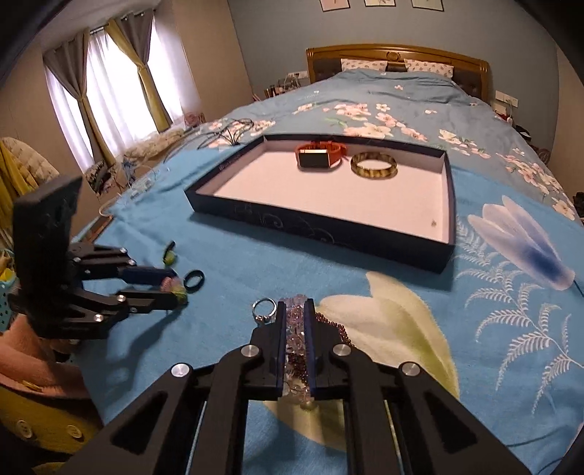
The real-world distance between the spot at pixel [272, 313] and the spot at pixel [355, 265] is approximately 0.074 metres.
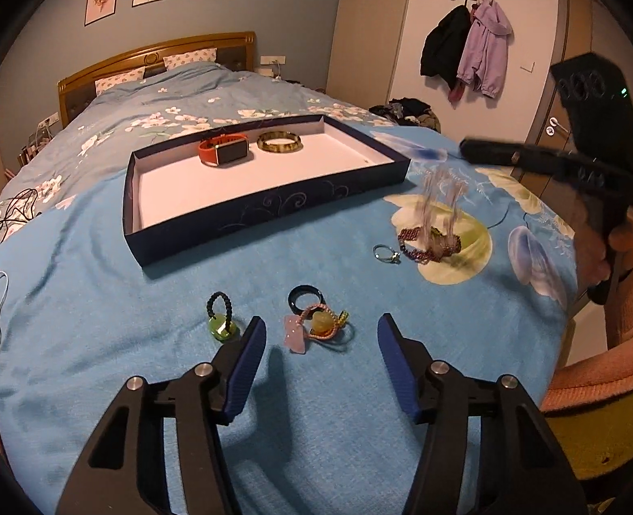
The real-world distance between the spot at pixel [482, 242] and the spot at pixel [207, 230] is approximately 0.263 metres.
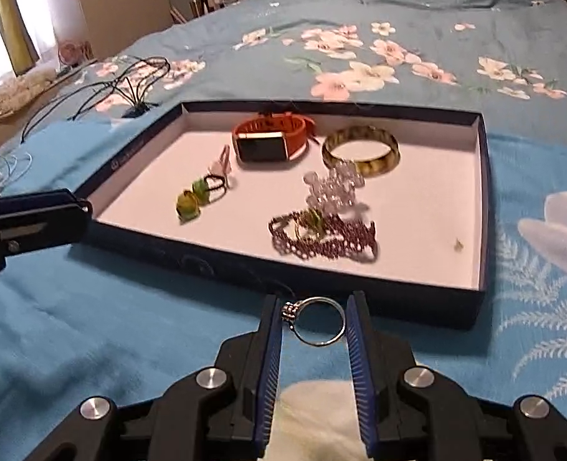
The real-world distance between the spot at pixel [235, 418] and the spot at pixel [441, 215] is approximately 0.204 metres.
